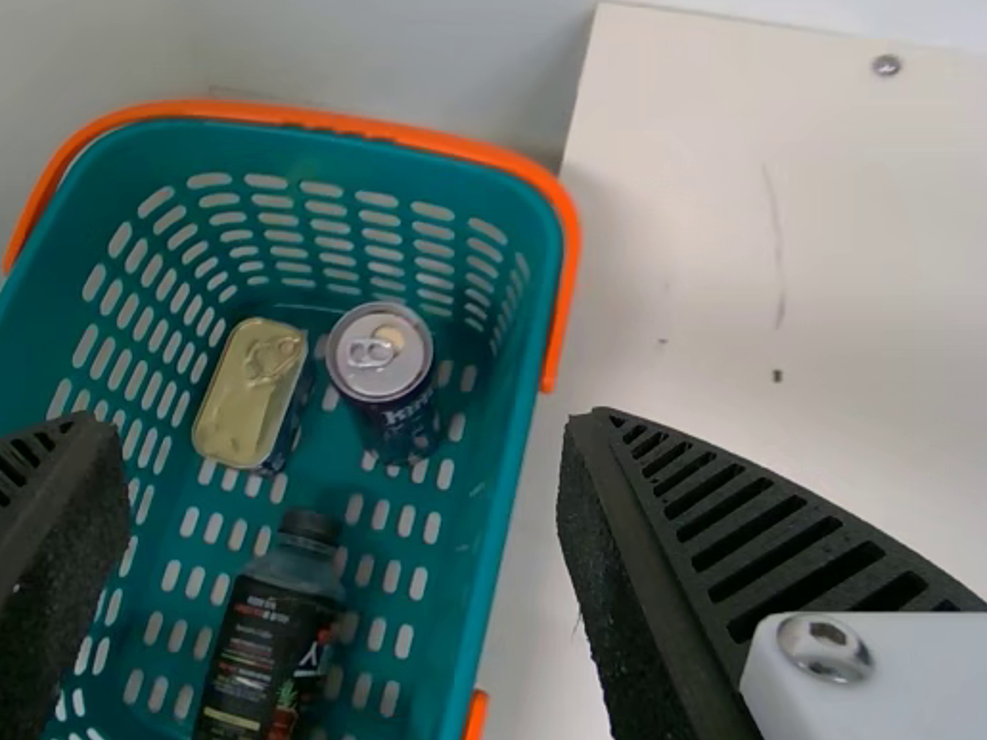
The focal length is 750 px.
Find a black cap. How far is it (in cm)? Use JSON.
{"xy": [305, 524], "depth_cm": 45.6}
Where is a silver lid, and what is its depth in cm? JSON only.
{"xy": [378, 355], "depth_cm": 38.5}
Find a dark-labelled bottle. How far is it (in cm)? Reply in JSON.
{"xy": [275, 635], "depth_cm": 42.1}
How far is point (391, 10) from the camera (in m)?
0.51
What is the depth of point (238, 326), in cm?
51.1
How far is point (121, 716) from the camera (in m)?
0.47
